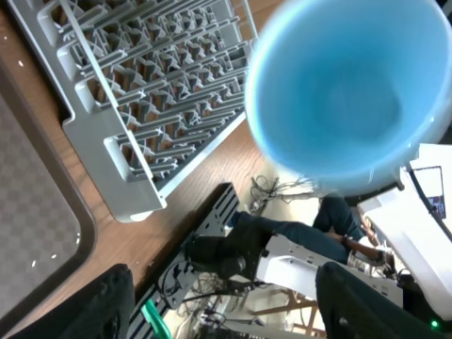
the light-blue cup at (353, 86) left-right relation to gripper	right
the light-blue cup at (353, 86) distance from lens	15.0 cm
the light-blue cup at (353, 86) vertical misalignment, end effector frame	4.3 cm up
